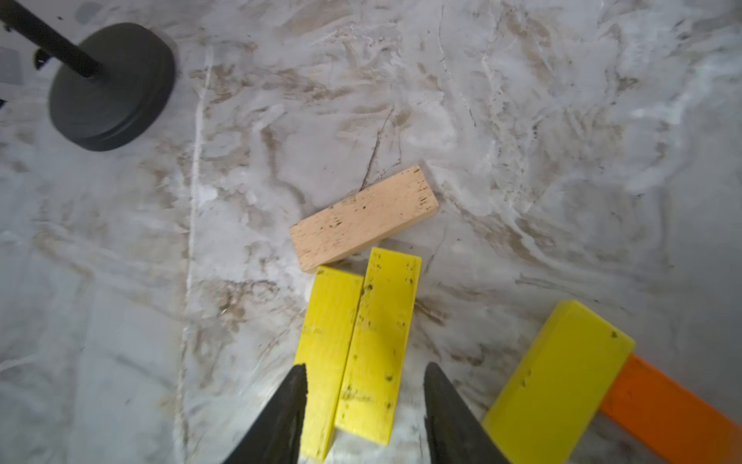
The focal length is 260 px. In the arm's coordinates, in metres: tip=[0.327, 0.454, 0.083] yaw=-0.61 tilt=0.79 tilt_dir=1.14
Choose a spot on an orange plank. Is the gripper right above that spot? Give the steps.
Orange plank: at (662, 413)
Going straight down, the gripper lands at: (382, 360)
Gap right in the picture: about 0.124 m
Gap up in the picture: about -0.016 m
Picture right, in the arm's axes = (cos(yaw), sin(yaw)) = (cos(-0.61), sin(-0.61)) = (0.820, -0.573)
Picture up, in the arm's axes = (-sin(yaw), cos(yaw)) = (0.573, 0.820)
Move = gap right * picture right + gap up * picture up = 0.124 * (0.820, -0.573) + (-0.016) * (0.573, 0.820) = (0.093, -0.084) m
New position = tip + move = (0.327, 0.454) + (0.093, -0.084) = (0.420, 0.370) m
Distance to move = sqrt(0.093^2 + (-0.084)^2) = 0.125 m
Lined up (within 0.02 m)? 0.125 >= 0.02, so no
